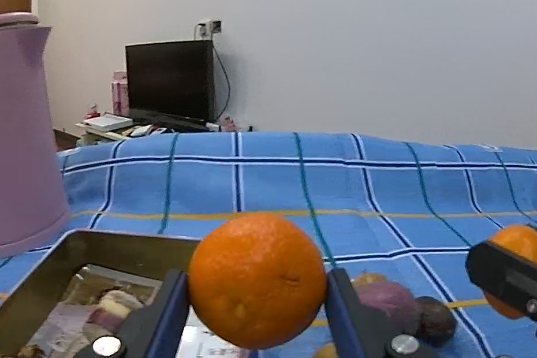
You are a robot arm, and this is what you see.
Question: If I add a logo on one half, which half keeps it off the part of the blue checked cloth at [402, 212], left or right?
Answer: Left.

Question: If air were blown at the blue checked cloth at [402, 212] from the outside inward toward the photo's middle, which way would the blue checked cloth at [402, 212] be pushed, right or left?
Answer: Left.

